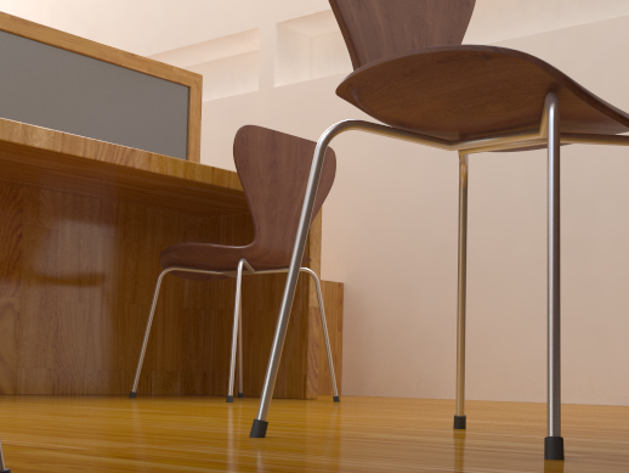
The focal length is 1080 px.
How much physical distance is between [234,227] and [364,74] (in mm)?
2185

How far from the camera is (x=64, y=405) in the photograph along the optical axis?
2079 millimetres

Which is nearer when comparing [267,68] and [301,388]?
[301,388]

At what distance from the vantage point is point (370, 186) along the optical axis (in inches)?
156

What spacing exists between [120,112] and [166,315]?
62cm

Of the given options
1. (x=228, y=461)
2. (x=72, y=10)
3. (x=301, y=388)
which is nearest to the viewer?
(x=228, y=461)

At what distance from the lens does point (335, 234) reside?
4054 mm

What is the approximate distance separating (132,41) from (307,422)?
3660 mm

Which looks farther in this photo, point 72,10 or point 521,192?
point 72,10

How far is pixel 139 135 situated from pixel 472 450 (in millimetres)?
2424

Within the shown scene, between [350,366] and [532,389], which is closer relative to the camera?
[532,389]

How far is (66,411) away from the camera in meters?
1.78

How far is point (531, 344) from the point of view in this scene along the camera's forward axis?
346cm

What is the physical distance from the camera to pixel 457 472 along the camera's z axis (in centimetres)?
78

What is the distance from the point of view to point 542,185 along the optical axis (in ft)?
11.5

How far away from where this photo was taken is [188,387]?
3.32 m

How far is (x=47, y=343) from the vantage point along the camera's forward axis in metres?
2.94

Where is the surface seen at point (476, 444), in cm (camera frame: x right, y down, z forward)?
(17, 22, 113)

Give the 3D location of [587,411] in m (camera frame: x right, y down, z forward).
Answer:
(0.64, 0.41, 2.49)

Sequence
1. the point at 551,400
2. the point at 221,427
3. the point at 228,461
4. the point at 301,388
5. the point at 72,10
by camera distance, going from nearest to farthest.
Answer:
the point at 228,461
the point at 551,400
the point at 221,427
the point at 301,388
the point at 72,10

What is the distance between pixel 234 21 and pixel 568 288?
1.92 metres

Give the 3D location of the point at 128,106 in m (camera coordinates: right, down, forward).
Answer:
(-0.56, -0.39, 3.28)

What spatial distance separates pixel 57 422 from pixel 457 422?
54 cm
